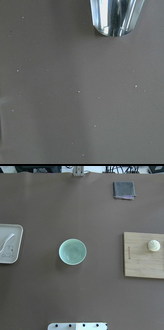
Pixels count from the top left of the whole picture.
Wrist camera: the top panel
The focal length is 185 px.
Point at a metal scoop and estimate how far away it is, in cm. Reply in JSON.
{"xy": [118, 5], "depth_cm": 29.7}
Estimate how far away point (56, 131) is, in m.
0.344
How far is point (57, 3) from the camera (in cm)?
32.6
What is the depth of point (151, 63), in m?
0.326
